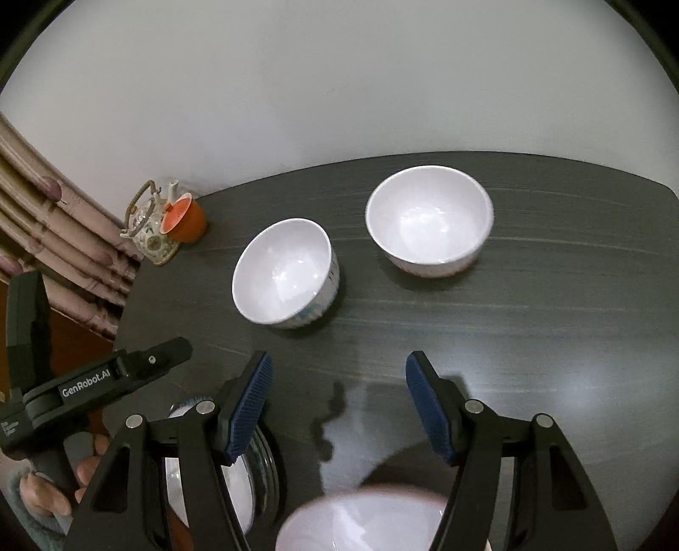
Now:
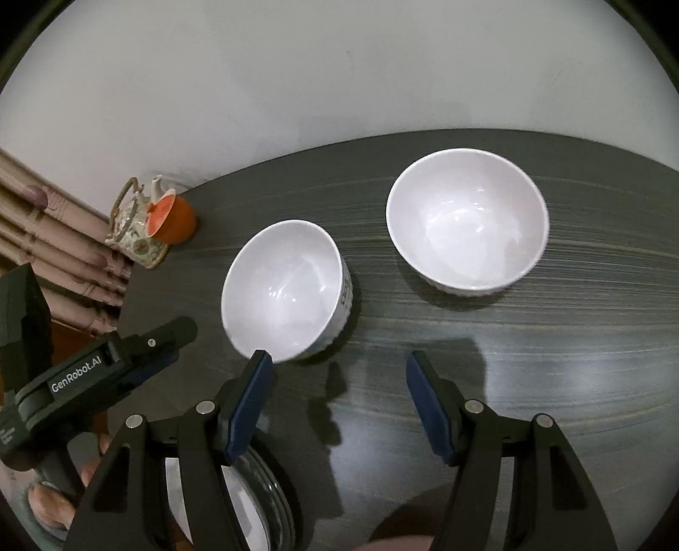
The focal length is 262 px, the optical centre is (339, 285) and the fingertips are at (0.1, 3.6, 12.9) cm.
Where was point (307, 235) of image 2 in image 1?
[306, 231]
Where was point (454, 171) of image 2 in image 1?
[422, 183]
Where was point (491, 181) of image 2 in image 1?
[451, 190]
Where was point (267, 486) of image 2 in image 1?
[256, 447]
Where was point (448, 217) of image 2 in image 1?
[417, 219]
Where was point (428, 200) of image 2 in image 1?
[401, 206]
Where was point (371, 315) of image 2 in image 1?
[354, 297]
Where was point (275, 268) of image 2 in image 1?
[277, 258]
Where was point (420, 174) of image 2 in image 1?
[394, 185]
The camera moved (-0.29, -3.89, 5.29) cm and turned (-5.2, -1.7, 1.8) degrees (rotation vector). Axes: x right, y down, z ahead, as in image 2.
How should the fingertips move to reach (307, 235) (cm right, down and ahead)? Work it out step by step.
Same point in image 1: (306, 231)
Lens distortion: small
Corrected for the turn = (306, 231) rotated by (5.2, 1.7, -1.8) degrees = (311, 207)
Shift in y = 207 - 235 = -28 px
Pixels from centre = 207 - 285 = -78 px
Depth = (focal length * move down - pixels from centre * move ahead) / shift = (262 * (-3.89) - (-78) * 5.29) / (-28) = (-1019.18 - (-412.62)) / (-28) = -606.56 / (-28) = 21.7 cm
Right of the camera = (x - centre x) * depth / focal length = (307 - 339) * 21.7 / 262 = -2.7 cm
Down from the camera = (y - centre y) * depth / focal length = (235 - 285) * 21.7 / 262 = -4.1 cm
From the fingertips = (right, down, depth) - fingertips = (-2.7, -4.1, 21.7) - (0.1, 3.6, 12.9) = (-2.8, -7.7, 8.8) cm
Between the fingers? no
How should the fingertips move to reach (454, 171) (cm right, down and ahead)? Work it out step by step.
Same point in image 1: (422, 183)
Lens distortion: too large to triangulate
Estimated depth: about 18.5 cm
Right of the camera: about 9.4 cm
Down from the camera: about -9.3 cm
From the fingertips = (right, down, depth) - fingertips = (9.4, -9.3, 18.5) - (0.1, 3.6, 12.9) = (9.3, -12.9, 5.6) cm
Between the fingers? no
